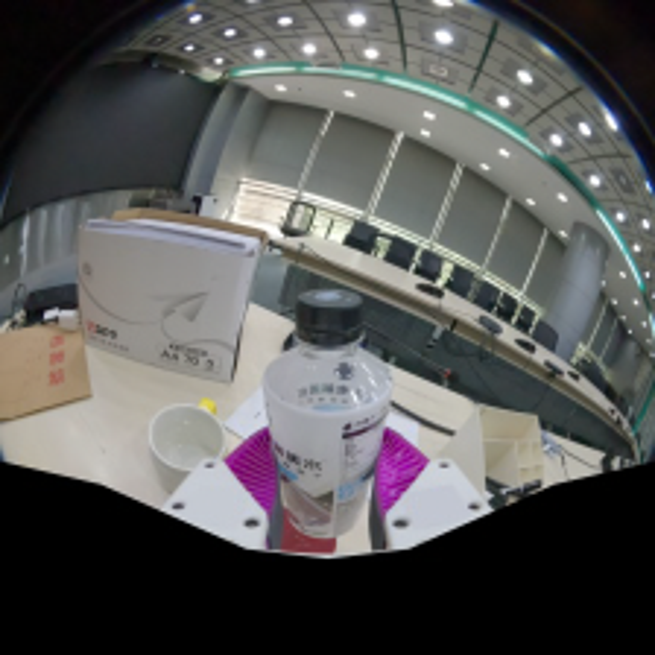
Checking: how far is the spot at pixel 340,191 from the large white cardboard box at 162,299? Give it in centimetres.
494.0 centimeters
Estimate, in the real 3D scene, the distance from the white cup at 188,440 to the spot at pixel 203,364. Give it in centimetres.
14.6 centimeters
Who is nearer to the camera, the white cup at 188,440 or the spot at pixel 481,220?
the white cup at 188,440
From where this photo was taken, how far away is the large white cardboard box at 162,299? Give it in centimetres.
29.4 centimeters
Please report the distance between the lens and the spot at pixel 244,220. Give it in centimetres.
489.6 centimeters
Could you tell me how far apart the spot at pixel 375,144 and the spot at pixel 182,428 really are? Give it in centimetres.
534.6 centimeters
